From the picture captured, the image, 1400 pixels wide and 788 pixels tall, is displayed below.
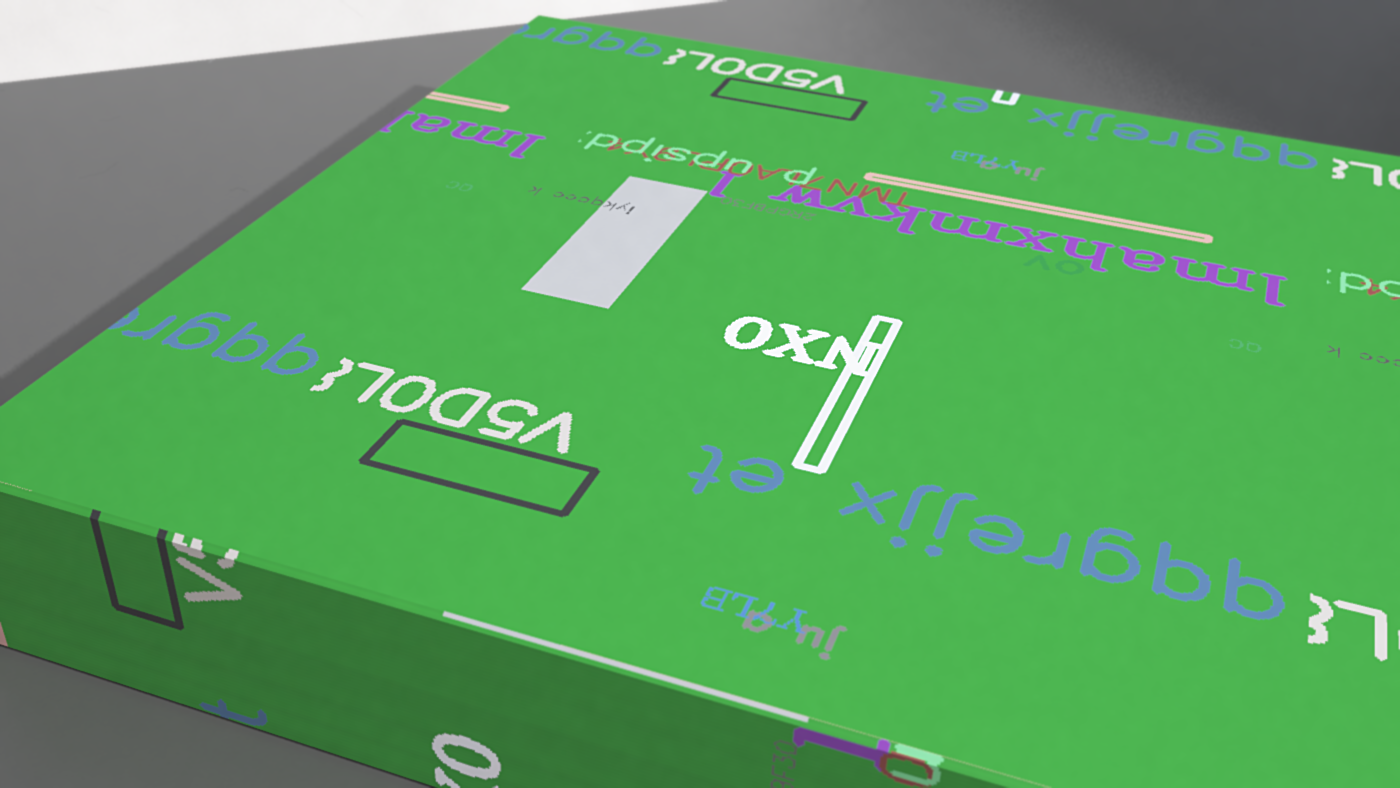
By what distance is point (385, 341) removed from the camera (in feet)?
0.710

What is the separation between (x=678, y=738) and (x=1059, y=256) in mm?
116

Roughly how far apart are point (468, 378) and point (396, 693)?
0.048 m

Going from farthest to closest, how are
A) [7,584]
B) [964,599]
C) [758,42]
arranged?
[758,42]
[7,584]
[964,599]

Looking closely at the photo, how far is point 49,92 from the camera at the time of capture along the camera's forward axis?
36.1 centimetres

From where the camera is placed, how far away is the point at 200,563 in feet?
0.590

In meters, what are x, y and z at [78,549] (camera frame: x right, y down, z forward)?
(-0.077, 0.019, 0.187)

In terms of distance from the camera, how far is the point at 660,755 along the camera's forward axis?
0.552 ft

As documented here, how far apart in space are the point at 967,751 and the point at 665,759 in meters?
0.035

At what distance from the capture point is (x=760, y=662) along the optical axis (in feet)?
0.539

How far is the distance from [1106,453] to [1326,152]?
11.7 cm

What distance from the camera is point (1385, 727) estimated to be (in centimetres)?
15.9

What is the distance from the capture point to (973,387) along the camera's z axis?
0.211 meters

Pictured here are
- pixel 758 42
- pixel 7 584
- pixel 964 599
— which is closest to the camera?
pixel 964 599

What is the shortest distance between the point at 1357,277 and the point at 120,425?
7.42 inches

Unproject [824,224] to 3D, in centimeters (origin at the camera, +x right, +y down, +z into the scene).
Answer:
(2.1, -2.8, 25.1)

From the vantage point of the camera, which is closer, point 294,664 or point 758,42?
point 294,664

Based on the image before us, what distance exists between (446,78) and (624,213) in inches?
5.61

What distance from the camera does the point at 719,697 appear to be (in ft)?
0.526

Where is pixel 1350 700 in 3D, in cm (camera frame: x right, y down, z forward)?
(7.0, 3.3, 16.2)

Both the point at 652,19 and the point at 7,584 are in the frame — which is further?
the point at 652,19

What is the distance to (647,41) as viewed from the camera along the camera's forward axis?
31.8 centimetres
